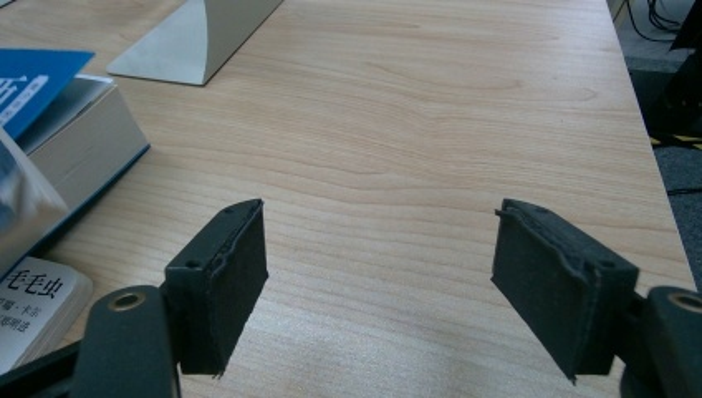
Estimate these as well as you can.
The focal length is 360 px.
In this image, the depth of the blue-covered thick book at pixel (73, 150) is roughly 15.8 cm.
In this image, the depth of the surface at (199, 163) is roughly 19.1 cm.
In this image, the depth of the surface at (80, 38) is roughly 28.7 cm.
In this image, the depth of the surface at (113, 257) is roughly 15.7 cm.
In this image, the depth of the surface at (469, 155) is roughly 18.3 cm.
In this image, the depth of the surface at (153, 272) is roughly 15.2 cm.
